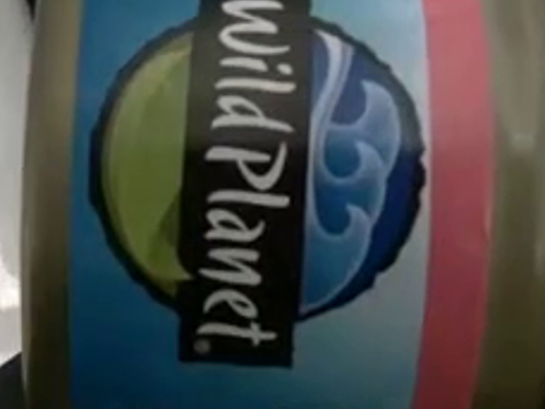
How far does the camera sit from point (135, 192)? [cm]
roughly 6.2cm

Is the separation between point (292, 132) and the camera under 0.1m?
yes

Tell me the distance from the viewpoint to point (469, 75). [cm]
roughly 6.5cm

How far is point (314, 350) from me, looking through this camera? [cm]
roughly 6.5cm

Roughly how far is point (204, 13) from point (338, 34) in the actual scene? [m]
roughly 0.011m

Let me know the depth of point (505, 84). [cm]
roughly 6.5cm

